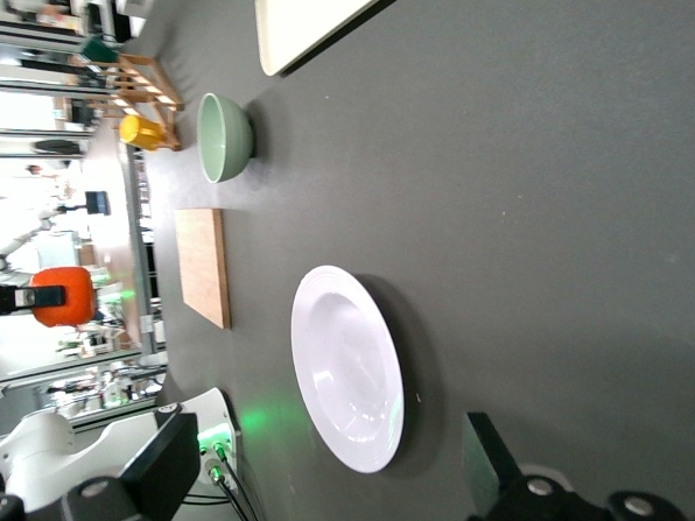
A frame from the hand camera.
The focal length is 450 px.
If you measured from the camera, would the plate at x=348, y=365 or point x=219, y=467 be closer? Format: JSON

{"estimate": "plate at x=348, y=365"}

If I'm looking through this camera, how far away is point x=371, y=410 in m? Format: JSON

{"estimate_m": 0.471}

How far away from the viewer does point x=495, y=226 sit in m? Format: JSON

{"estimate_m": 0.331}

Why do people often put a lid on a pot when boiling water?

A lid keeps the heat in, so the water boils sooner.

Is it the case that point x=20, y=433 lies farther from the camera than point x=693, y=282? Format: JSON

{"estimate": true}

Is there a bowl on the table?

Yes, there is a bowl on the table.

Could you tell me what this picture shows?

It is a sideways view of a grey table with a white dish, a green bowl, a wooden piece and part of a pale tray, with robot equipment and a busy room around it.

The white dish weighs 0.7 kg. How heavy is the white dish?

0.7 kg

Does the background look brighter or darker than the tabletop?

The background looks much brighter, with parts of it washed out.

